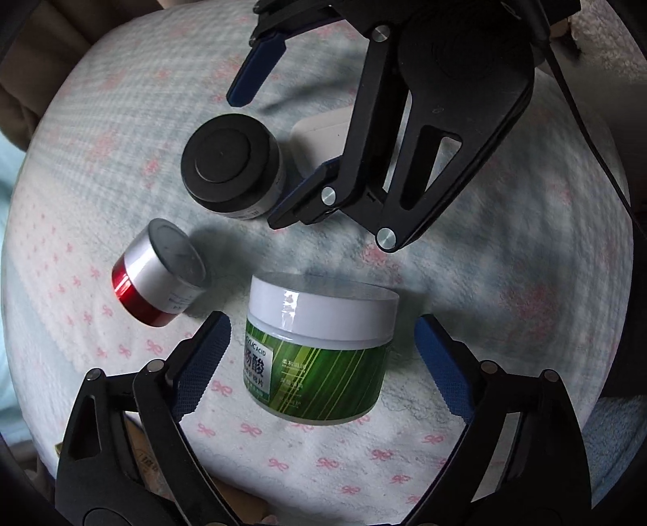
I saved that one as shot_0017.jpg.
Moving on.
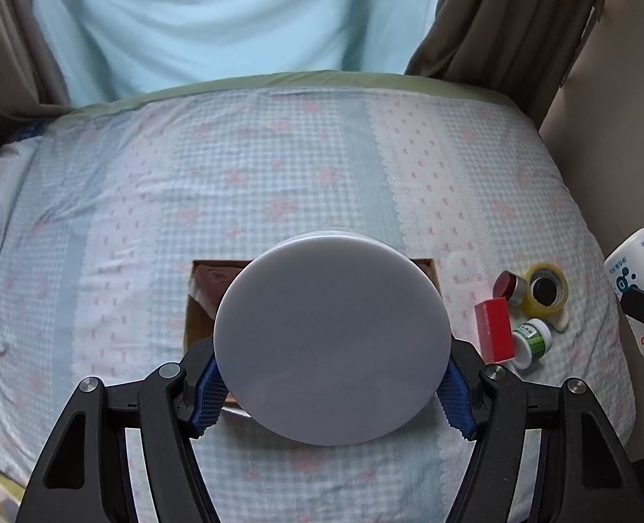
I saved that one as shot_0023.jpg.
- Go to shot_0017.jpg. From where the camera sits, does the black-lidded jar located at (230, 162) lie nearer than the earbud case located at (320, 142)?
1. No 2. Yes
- 2. Yes
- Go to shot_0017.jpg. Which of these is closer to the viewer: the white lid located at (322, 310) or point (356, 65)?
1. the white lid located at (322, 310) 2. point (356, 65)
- 1. the white lid located at (322, 310)
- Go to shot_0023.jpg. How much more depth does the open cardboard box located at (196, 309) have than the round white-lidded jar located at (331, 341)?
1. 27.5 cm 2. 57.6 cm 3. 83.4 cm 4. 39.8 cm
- 1. 27.5 cm
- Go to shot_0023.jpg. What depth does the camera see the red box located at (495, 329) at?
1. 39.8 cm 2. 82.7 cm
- 1. 39.8 cm
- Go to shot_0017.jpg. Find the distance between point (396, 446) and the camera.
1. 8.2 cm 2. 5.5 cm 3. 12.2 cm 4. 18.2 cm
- 3. 12.2 cm
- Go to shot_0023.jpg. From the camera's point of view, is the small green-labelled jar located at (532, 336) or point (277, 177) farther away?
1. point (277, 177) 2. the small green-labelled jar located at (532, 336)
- 1. point (277, 177)
